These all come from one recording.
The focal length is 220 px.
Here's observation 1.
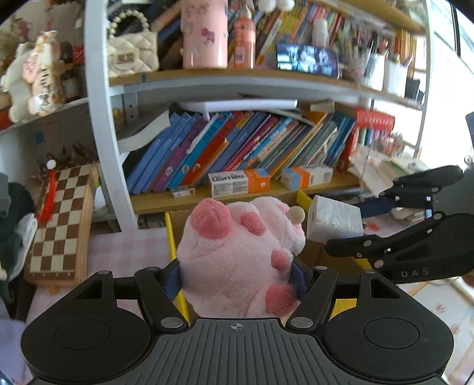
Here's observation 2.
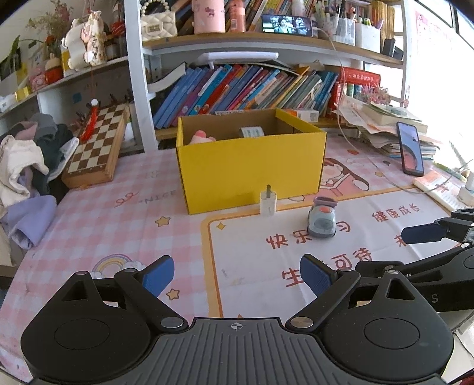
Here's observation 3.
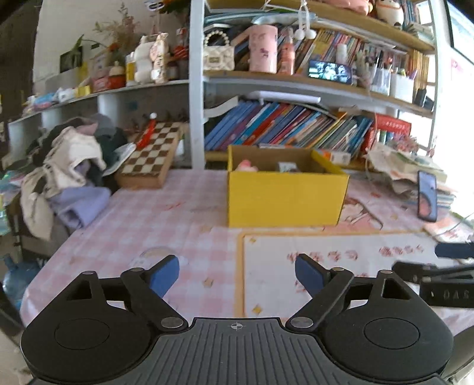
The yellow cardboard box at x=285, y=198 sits 408 mm from the camera.
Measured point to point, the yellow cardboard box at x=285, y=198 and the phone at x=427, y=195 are 486 mm apart.
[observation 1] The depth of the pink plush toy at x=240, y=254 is 109 mm.
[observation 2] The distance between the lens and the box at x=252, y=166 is 328 mm.
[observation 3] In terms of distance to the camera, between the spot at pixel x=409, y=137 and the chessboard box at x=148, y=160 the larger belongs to the spot at pixel x=409, y=137.
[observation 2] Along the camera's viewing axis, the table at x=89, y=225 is 338 mm out.
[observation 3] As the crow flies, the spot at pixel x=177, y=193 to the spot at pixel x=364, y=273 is 471 mm.
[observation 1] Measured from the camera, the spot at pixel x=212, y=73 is 367 mm away.
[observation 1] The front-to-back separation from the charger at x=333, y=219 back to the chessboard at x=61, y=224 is 150 mm.
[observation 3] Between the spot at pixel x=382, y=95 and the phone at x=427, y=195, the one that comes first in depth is the phone at x=427, y=195.
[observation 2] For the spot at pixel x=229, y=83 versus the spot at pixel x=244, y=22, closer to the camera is the spot at pixel x=244, y=22.
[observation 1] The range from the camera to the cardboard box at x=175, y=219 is 334 mm.
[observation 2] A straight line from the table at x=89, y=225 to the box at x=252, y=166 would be 309 mm long.
